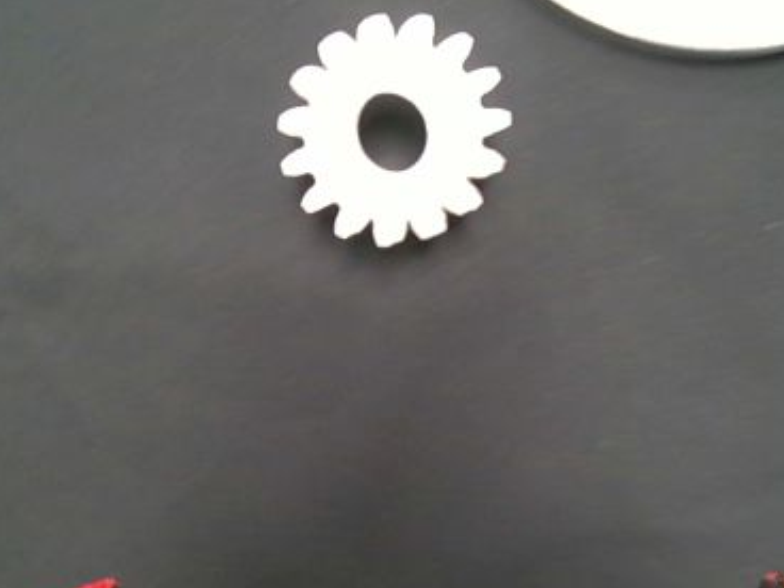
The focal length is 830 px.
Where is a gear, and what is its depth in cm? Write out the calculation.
Pixel: (386, 60)
Endpoints: (280, 131), (499, 131)
Apparent span = 499 - 280 = 219 px
True span ≈ 4.5 cm
Depth = focal length × true span / apparent span = 830 × 4.5 / 219 = 17.1 cm
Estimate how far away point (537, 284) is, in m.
0.18
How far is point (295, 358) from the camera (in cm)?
18.9
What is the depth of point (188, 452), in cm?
19.5
